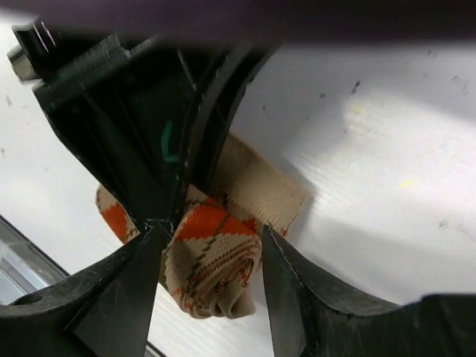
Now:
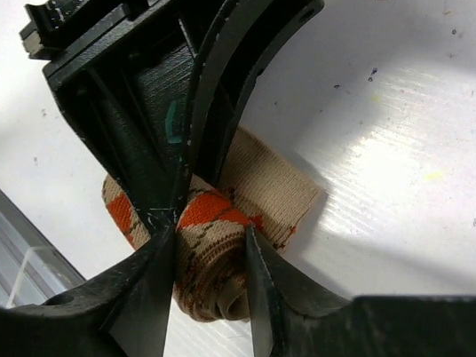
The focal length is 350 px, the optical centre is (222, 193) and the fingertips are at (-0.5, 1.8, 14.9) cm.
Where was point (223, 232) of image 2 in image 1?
[227, 246]
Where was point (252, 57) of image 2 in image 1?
[245, 71]
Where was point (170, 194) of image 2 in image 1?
[167, 207]
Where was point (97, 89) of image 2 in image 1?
[90, 109]
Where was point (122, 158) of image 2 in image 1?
[117, 172]
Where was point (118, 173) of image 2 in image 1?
[113, 185]
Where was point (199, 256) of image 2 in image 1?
[204, 267]
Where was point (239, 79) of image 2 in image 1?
[231, 92]
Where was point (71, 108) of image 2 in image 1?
[64, 128]
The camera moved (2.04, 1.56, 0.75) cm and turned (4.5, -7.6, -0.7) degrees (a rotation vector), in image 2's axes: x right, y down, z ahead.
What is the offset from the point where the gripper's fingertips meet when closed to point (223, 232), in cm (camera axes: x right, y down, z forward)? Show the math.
Match in image 1: (227, 246)
Lens distortion: small
Without the rotation = (227, 246) rotated by (-4.5, 7.6, 0.7) degrees = (273, 276)
Shift in x = 273 − 223 = 50 px
Pixels from centre = 273 − 222 = 51 px
Depth = (focal length × move right − pixels from centre × move ahead) ÷ shift = (350 × 2.04 − 51 × 0.75) ÷ 50 = (714 − 38.25) ÷ 50 = 675.75 ÷ 50 = 13.5 cm
Right of the camera = (x − centre x) × depth ÷ focal length = (223 − 222) × 13.5 ÷ 350 = 0.0 cm
Down from the camera = (y − centre y) × depth ÷ focal length = (232 − 193) × 13.5 ÷ 350 = 1.5 cm
From the fingertips = (right, down, depth) − fingertips = (0.0, 1.5, 13.5) − (-0.5, 1.8, 14.9) = (0.5, -0.3, -1.4) cm
Between the fingers? maybe
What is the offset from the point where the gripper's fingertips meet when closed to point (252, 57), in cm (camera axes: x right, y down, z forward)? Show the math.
Match in image 1: (245, 71)
Lens distortion: small
Without the rotation = (245, 71) rotated by (-4.5, 7.6, 0.7) degrees = (293, 100)
Shift in y = 100 − 57 = 43 px
Pixels from centre = 100 − 193 = -93 px
Depth = (focal length × move down − pixels from centre × move ahead) ÷ shift = (350 × 1.56 − (-93) × 0.75) ÷ 43 = (546 − (-69.75)) ÷ 43 = 615.75 ÷ 43 = 14.3 cm
Right of the camera = (x − centre x) × depth ÷ focal length = (252 − 222) × 14.3 ÷ 350 = 1.2 cm
Down from the camera = (y − centre y) × depth ÷ focal length = (57 − 193) × 14.3 ÷ 350 = -5.6 cm
From the fingertips = (right, down, depth) − fingertips = (1.2, -5.6, 14.3) − (-0.5, 1.8, 14.9) = (1.7, -7.4, -0.6) cm
Between the fingers? no
